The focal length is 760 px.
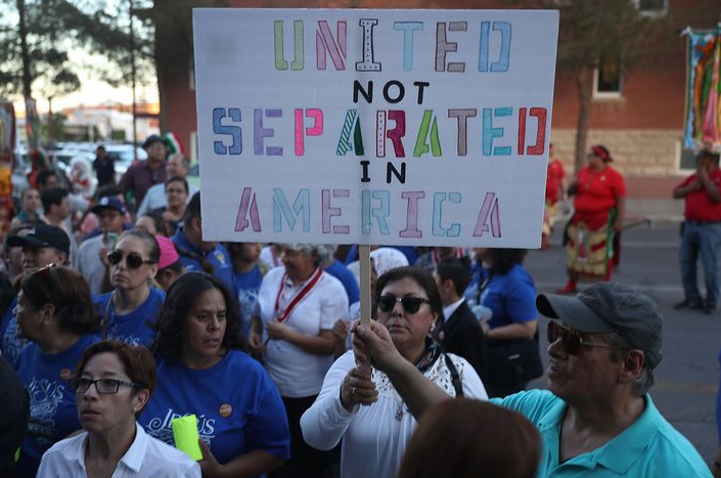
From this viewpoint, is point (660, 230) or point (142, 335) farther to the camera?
point (660, 230)

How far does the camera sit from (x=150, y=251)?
13.4 feet

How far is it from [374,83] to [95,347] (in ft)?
4.41

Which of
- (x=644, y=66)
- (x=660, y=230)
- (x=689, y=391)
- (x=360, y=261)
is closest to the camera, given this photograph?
(x=360, y=261)

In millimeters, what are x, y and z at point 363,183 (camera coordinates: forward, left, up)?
(2494, -10, 181)

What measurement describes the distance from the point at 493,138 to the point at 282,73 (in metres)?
0.71

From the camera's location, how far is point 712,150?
8.63m

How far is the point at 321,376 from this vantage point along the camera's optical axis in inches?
174

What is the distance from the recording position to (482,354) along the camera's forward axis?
3.95 m

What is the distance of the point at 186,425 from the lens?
2.72 m

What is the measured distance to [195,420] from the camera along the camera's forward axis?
2.77 metres

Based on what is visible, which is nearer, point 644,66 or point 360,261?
point 360,261

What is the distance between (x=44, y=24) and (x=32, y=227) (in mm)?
17651

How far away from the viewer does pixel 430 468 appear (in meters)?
1.48

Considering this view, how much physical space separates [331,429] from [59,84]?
22339 mm

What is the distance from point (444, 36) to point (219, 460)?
1854 mm

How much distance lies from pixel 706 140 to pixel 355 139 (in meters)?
7.48

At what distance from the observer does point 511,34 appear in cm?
237

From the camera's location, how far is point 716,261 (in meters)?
8.68

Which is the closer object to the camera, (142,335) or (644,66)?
(142,335)

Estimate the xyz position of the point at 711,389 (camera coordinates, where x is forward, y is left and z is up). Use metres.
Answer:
(6.39, -2.95, -1.26)

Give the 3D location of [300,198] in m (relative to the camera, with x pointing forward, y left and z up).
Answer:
(2.52, 0.20, 0.14)

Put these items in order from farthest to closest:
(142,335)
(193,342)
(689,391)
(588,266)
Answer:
(588,266) → (689,391) → (142,335) → (193,342)
